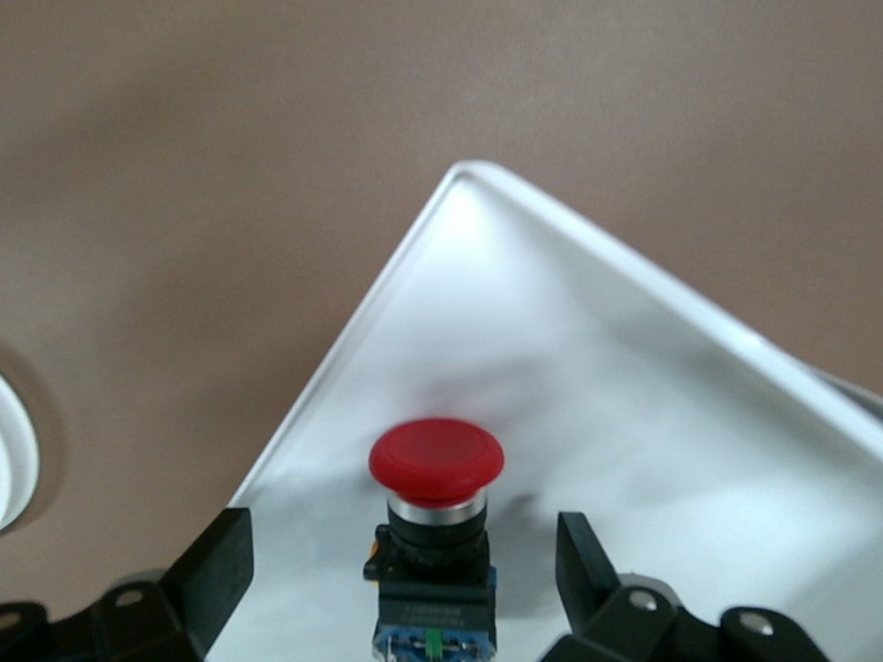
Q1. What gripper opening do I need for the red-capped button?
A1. Somewhere near 1.6 inches.

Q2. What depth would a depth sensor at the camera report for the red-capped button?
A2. The red-capped button sits about 6.0 inches away.

